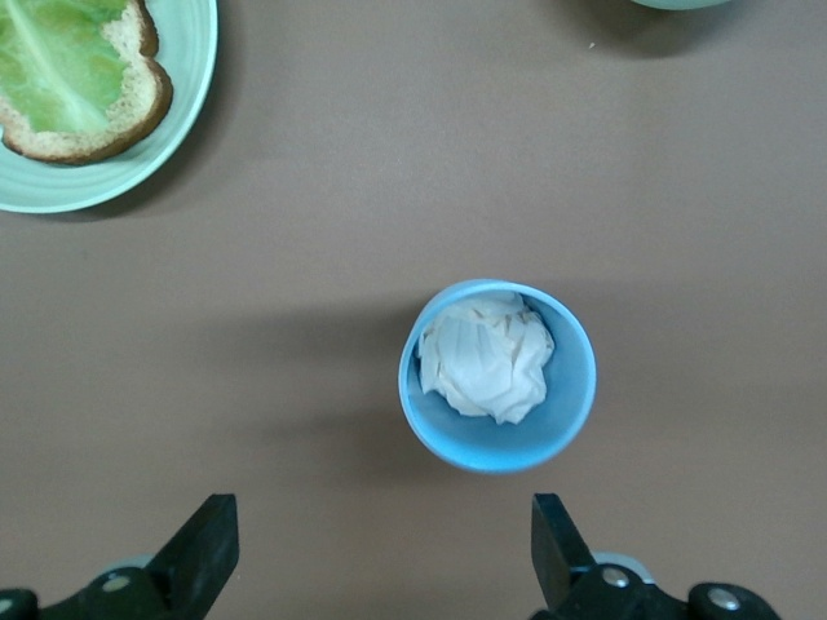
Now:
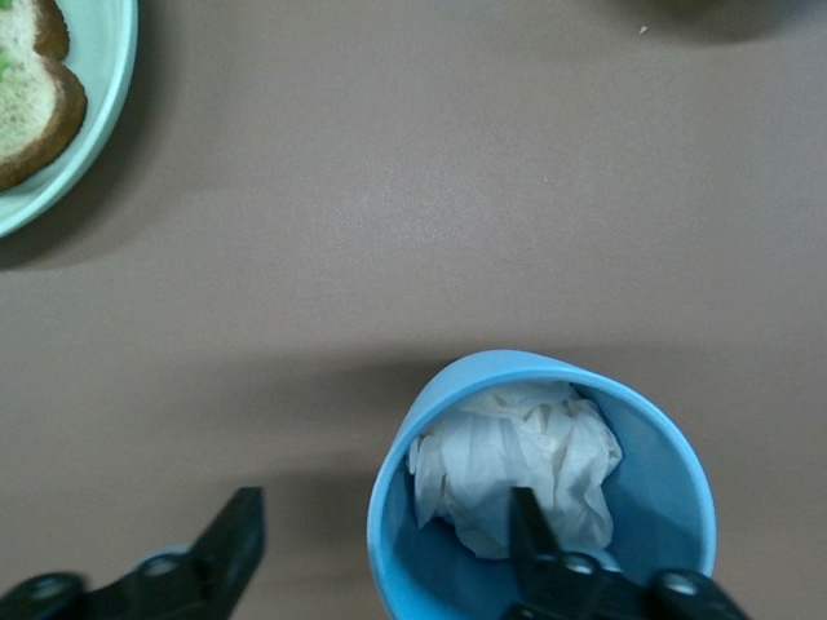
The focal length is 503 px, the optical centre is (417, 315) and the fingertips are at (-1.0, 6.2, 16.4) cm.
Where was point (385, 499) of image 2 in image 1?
[407, 371]
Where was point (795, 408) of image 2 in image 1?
[687, 326]
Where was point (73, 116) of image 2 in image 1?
[165, 102]
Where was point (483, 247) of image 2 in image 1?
[469, 207]
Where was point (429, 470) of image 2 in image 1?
[430, 356]
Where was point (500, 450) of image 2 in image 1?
[477, 343]
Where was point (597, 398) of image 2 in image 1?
[540, 310]
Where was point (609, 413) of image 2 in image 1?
[548, 320]
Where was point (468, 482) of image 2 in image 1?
[455, 363]
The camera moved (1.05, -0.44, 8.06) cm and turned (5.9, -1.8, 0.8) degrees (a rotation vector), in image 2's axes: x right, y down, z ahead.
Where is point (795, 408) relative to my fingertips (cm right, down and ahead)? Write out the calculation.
Same point in image 1: (687, 326)
Lens distortion: small
Corrected for the turn = (687, 326) rotated by (-5.9, 1.8, -0.8) degrees = (710, 375)
Shift in x = 710 - 795 = -85 px
Pixels from centre = 710 - 417 = 293 px
Depth = (focal length × move right - pixels from centre × move ahead) / shift = (503 × 1.05 - 293 × 8.06) / (-85) = (528.15 - 2361.58) / (-85) = -1833.43 / (-85) = 21.6 cm
Right of the camera ≈ 16.5 cm
Down from the camera ≈ 4.0 cm
Offset = (right, down, depth) - fingertips = (16.5, 4.0, 21.6) - (-1.0, 6.2, 16.4) = (17.5, -2.2, 5.2) cm
Is that point where the fingertips would close? no
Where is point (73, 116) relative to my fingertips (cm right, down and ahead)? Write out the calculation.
Same point in image 1: (165, 102)
Lens distortion: small
Corrected for the turn = (165, 102) rotated by (-5.9, 1.8, -0.8) degrees = (191, 167)
Shift in x = 191 - 73 = 118 px
Pixels from centre = 191 - 417 = -226 px
Depth = (focal length × move right - pixels from centre × move ahead) / shift = (503 × 1.05 - (-226) × 8.06) / 118 = (528.15 - (-1821.56)) / 118 = 2349.71 / 118 = 19.9 cm
Right of the camera ≈ -13.8 cm
Down from the camera ≈ -8.0 cm
Offset = (right, down, depth) - fingertips = (-13.8, -8.0, 19.9) - (-1.0, 6.2, 16.4) = (-12.8, -14.2, 3.5) cm
Is that point where the fingertips would close? no
